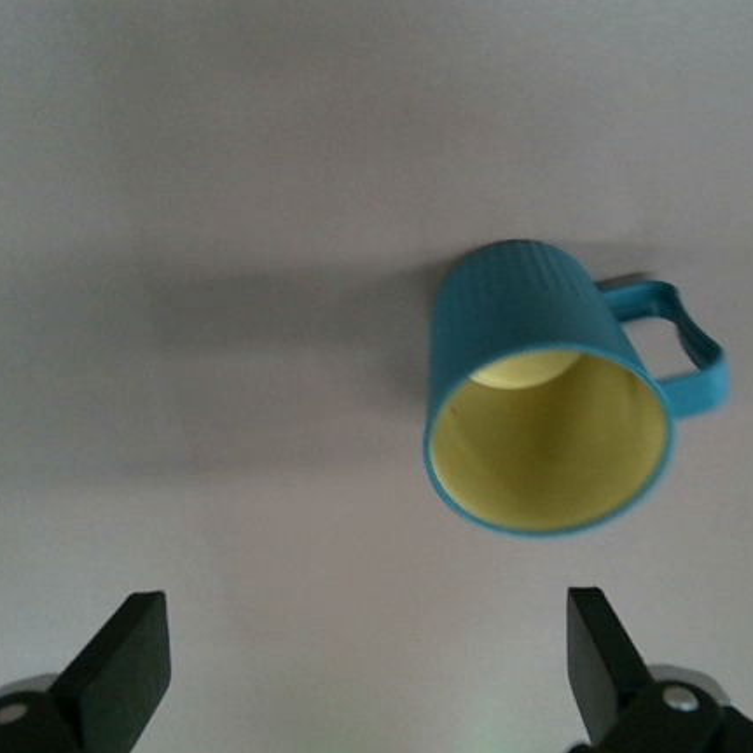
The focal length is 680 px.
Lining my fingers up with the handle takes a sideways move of 107 mm right.
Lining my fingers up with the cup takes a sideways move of 70 mm right.
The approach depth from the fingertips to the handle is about 65 mm.
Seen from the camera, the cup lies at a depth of 286 mm.
